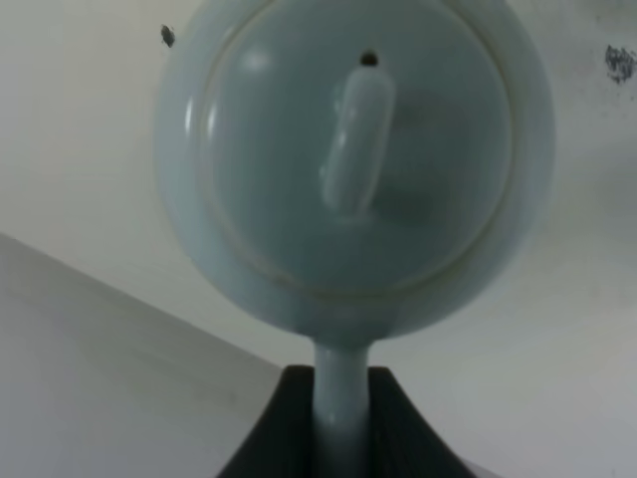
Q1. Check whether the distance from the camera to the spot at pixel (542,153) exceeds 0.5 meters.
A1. No

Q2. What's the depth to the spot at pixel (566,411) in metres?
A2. Approximately 0.337 meters

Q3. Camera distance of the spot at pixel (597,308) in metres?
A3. Approximately 0.280 meters

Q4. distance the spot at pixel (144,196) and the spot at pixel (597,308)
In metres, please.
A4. Approximately 0.246 meters

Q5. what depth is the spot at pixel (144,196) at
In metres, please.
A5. Approximately 0.352 meters

